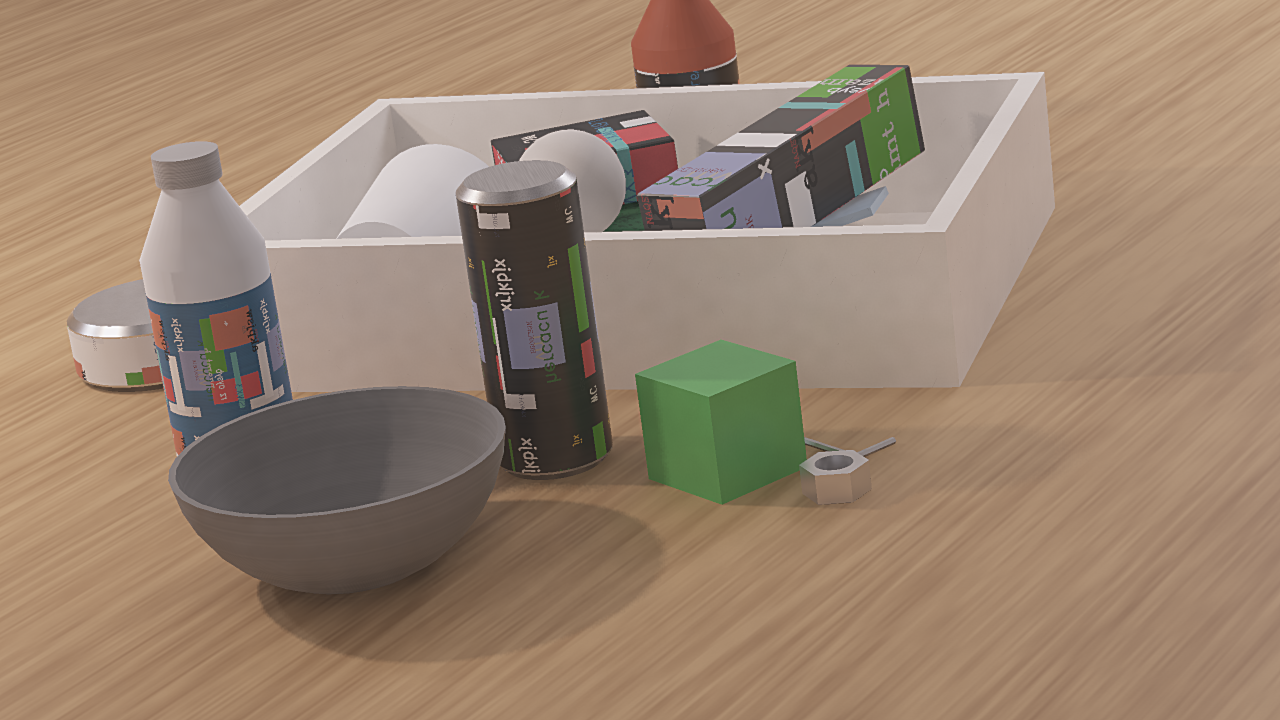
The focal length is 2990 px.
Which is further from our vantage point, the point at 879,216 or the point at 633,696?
the point at 879,216

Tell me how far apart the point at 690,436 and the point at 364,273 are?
0.772ft

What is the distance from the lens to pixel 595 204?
4.867 ft

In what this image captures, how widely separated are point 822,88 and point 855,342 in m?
0.202

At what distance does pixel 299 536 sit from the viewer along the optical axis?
1.182 meters

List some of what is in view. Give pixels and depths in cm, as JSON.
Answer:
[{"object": "nut", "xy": [835, 477], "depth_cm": 125.1}, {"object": "can", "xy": [535, 316], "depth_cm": 129.1}]

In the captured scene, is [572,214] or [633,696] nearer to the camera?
[633,696]

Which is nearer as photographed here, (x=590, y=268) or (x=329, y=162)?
(x=590, y=268)

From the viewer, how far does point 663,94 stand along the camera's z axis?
5.333 ft

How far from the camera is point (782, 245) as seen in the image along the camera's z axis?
1365 millimetres

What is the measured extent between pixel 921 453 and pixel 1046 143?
1.085ft

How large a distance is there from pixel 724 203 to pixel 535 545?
24.1cm

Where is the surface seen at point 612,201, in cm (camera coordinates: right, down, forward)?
(-1.4, -7.9, 149.0)

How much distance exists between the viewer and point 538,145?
149.3cm

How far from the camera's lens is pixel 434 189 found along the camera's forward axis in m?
1.508

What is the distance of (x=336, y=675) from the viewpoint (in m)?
1.159

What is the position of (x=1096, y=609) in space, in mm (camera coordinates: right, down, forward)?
(173, 94, 1130)

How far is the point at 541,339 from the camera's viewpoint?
4.247 ft
